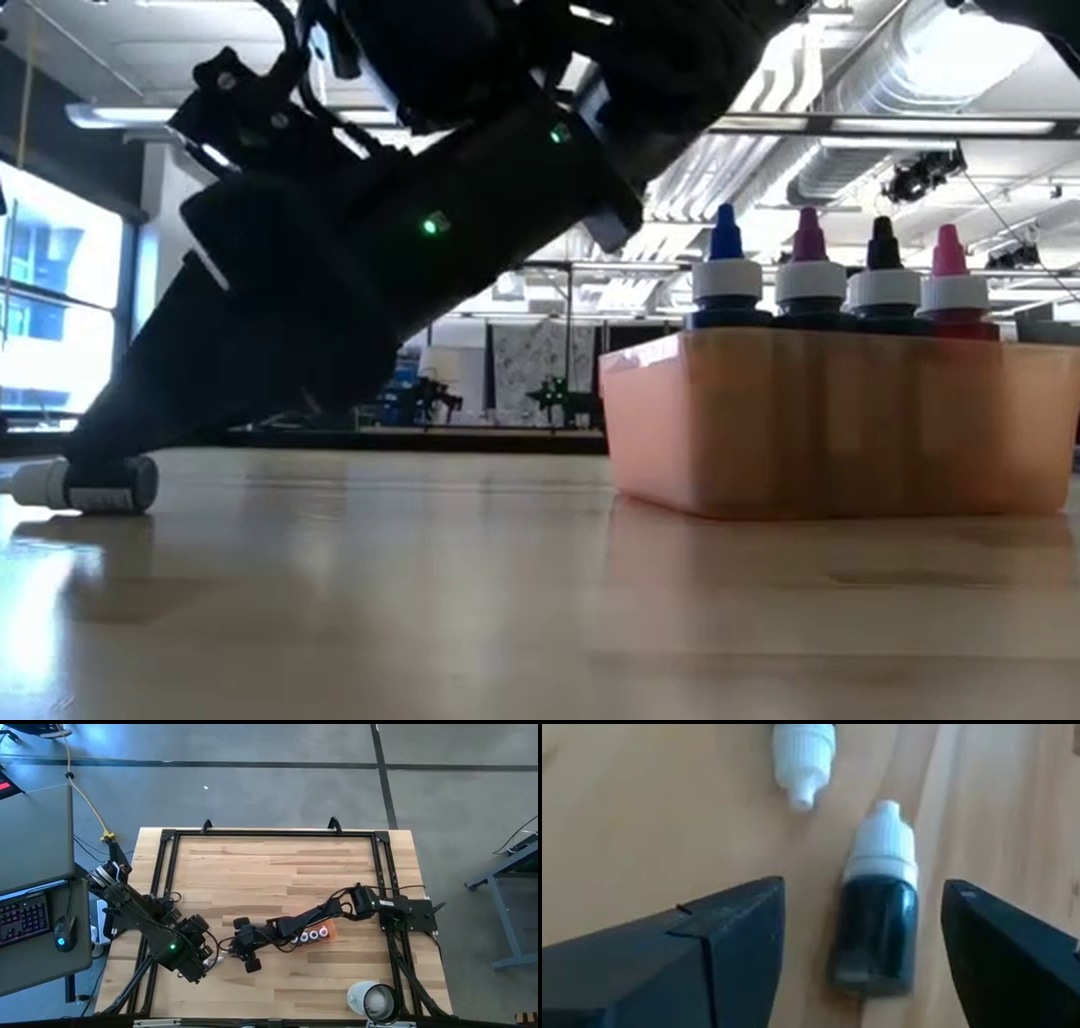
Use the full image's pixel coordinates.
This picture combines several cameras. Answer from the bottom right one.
**Question:** Approach-axis distance from fingertips to the white cap at 882,850, please.
**Answer:** 1.4cm

**Question:** How far must the end effector travel sideways and vertically to aim directly at the white cap at 882,850?
**Answer:** Right by 0.4cm, up by 0.4cm

